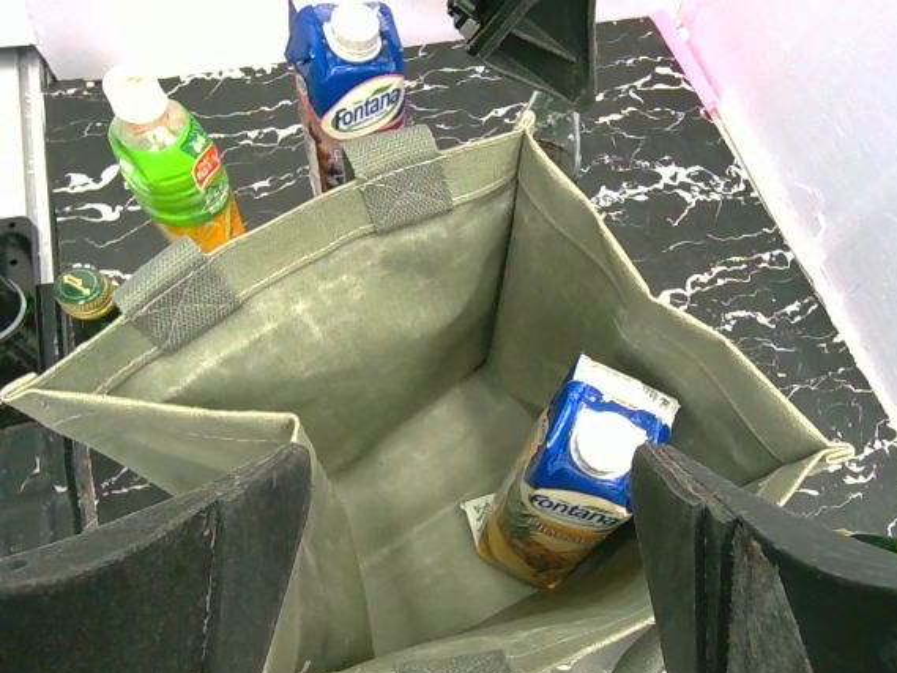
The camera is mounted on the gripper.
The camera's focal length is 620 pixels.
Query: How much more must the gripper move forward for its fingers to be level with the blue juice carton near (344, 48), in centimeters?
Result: It's 32.7 cm.
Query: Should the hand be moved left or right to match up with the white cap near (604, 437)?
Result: My answer: right.
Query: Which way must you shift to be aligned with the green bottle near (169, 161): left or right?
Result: The answer is left.
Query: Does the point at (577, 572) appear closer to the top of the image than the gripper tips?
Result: No.
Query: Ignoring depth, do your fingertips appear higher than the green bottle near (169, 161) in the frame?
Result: No.
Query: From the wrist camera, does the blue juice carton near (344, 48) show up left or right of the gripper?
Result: Easy: left.
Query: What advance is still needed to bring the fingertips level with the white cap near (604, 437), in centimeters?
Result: 8.5 cm more.
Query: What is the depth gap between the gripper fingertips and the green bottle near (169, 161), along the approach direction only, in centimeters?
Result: The green bottle near (169, 161): 28.0 cm.
